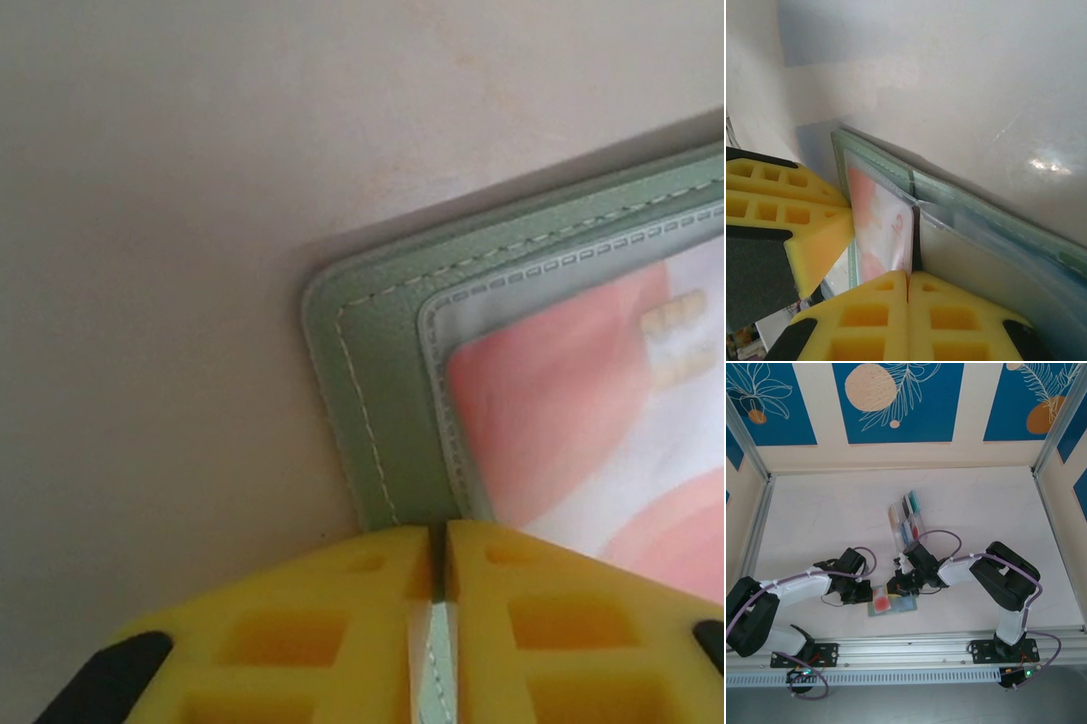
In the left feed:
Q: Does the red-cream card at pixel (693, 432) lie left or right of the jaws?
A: Right, no doubt.
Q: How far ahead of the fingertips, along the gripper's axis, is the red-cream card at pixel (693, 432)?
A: 5 mm from the fingertips.
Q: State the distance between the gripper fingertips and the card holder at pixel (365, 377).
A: The fingertips are 32 mm from the card holder at pixel (365, 377).
